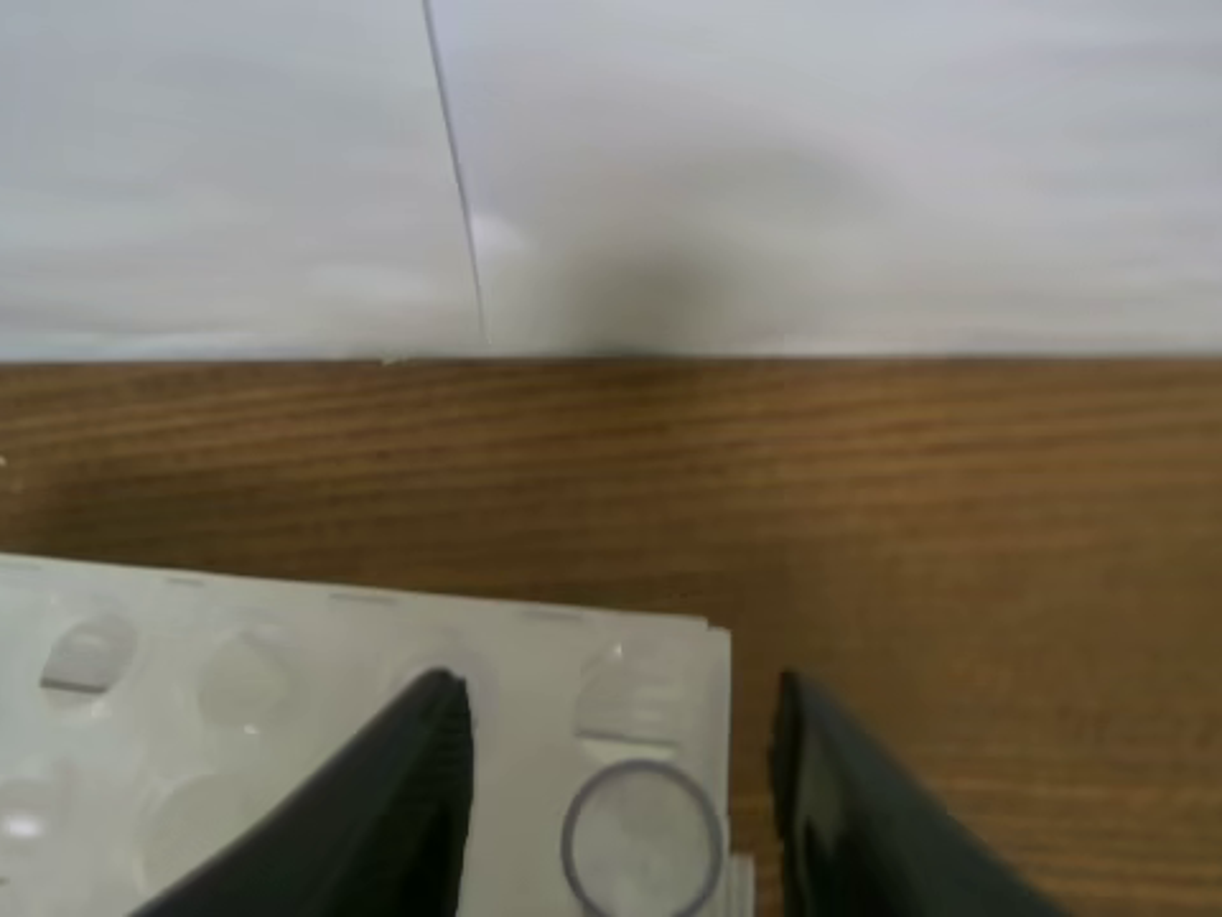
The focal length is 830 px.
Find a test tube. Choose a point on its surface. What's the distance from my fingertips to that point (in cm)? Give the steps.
Where the fingertips would meet: pixel (625, 715), depth ≈ 9.8 cm
Test tube: pixel (642, 836), depth ≈ 11.9 cm
Forward = object depth − fingertip depth = 11.9 − 9.8 = 2.1 cm
Right of the fingertips ≈ 0.3 cm
Down from the fingertips ≈ 2.4 cm
Straight-line distance = √(forward² + right² + down²) = √(2.1² + 0.3² + 2.4²) = 3.2 cm
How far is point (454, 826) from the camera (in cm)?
9.9
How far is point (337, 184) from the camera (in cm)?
21.4
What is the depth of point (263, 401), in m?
0.27
